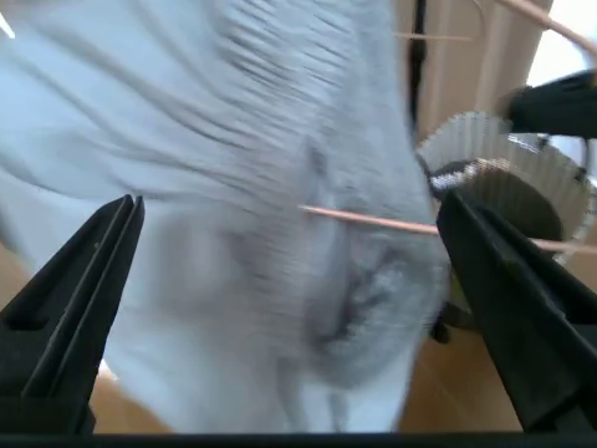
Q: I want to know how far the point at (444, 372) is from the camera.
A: about 1185 mm
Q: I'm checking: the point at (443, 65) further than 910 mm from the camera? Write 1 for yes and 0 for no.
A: 1
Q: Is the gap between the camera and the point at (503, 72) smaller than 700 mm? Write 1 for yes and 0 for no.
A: 0
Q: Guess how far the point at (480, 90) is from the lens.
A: about 1332 mm
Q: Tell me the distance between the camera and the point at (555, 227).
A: about 957 mm
